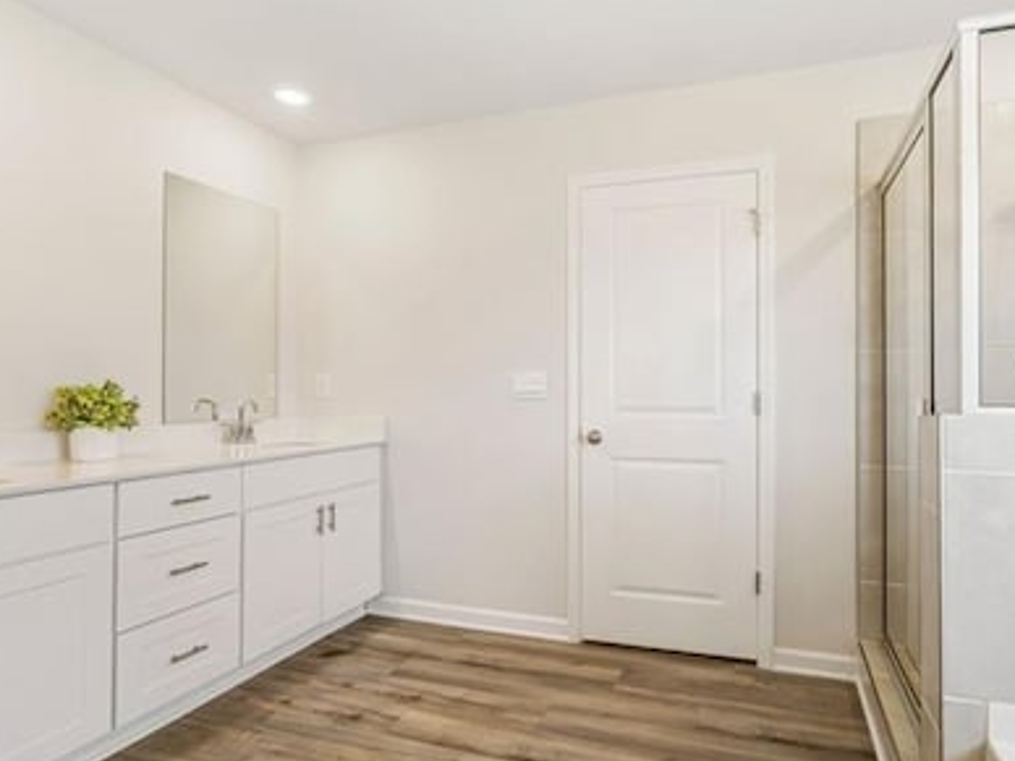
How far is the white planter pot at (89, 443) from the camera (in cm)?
221.1
